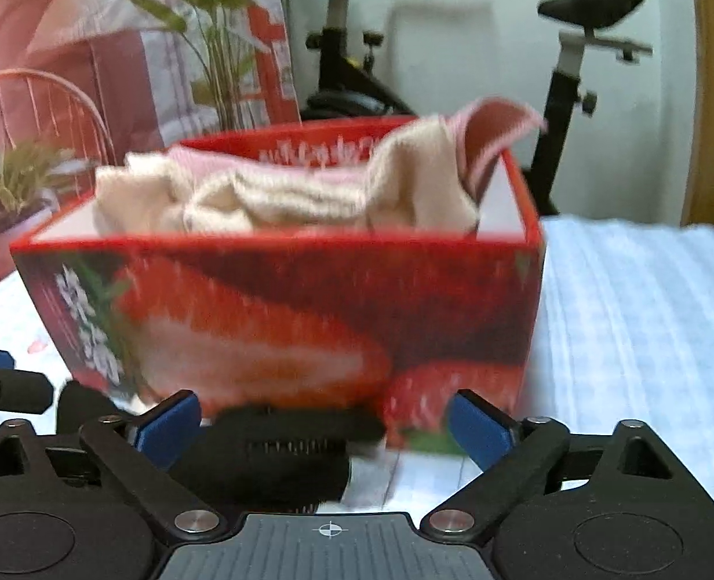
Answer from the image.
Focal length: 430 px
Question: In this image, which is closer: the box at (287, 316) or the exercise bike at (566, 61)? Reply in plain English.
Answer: Between the box at (287, 316) and the exercise bike at (566, 61), the one that comes first in depth is the box.

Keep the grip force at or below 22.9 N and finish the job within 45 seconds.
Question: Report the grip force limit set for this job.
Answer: 22.9 N

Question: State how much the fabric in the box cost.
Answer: Can't tell from the photo.

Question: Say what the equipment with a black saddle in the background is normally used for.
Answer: Indoor cycling exercise.

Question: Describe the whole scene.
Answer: A red box printed with strawberries sits on a pale checked cloth, with beige and pink fabric inside it and a dark object in front. Behind it are green plants, a reddish patterned fabric and what looks like an exercise bike against a pale wall. Black gripper fingers with blue pads reach in from the bottom of the view.

